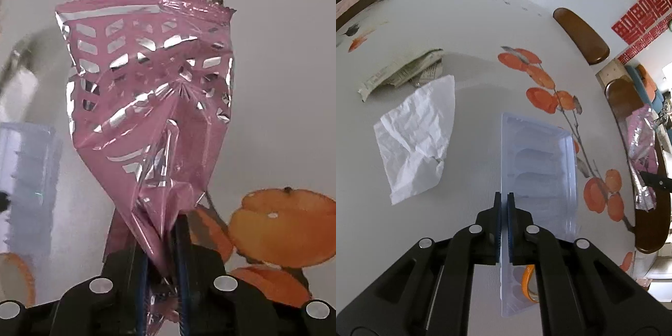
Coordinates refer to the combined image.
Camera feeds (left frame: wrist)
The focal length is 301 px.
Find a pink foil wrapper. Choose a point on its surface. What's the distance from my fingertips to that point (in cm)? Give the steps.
Where the fingertips would meet: pixel (164, 235), depth ~ 12.9 cm
Pink foil wrapper: pixel (151, 109), depth ~ 10.3 cm
Ahead = object depth - fingertip depth = 10.3 - 12.9 = -2.6 cm
Right of the fingertips ~ -0.5 cm
Down from the fingertips ~ -5.1 cm
Total distance = sqrt(ahead**2 + right**2 + down**2) = sqrt((-2.6)**2 + (-0.5)**2 + (-5.1)**2) = 5.7 cm
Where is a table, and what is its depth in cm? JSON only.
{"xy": [305, 30], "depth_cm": 16.9}
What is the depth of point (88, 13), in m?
0.10
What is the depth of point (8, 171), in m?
0.26
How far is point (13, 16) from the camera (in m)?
0.45
